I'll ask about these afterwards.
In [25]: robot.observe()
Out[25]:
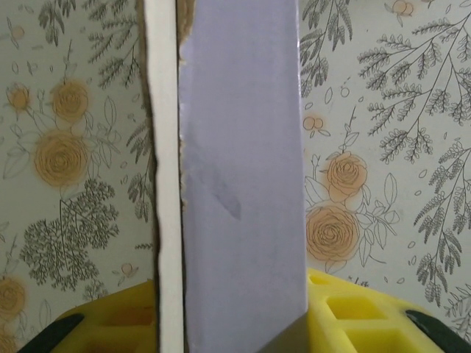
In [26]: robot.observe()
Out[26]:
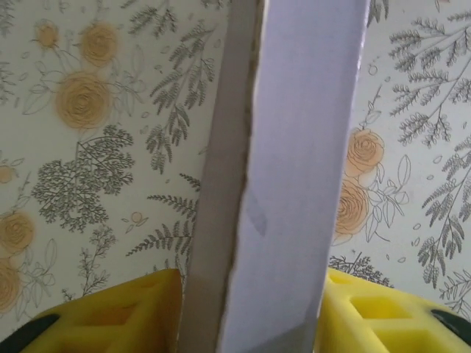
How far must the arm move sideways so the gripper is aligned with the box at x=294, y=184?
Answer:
0.4 inches to the right
